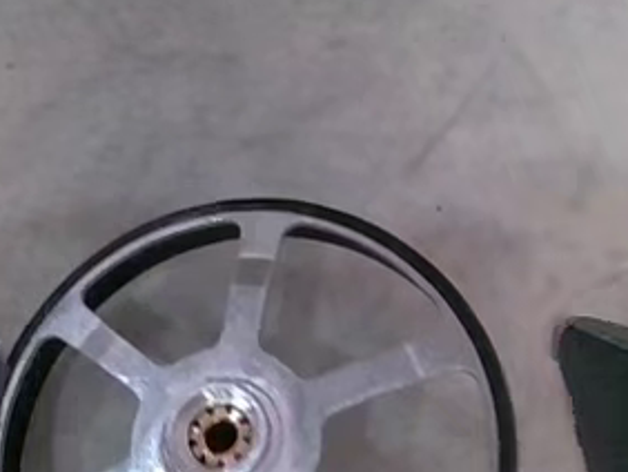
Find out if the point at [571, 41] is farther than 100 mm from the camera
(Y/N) Y
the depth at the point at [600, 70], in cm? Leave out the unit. 16.8
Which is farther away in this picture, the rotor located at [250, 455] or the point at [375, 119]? point at [375, 119]
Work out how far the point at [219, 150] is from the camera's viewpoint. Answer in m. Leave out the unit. 0.152
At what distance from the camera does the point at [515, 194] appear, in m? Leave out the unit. 0.155
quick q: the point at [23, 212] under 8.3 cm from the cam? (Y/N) N
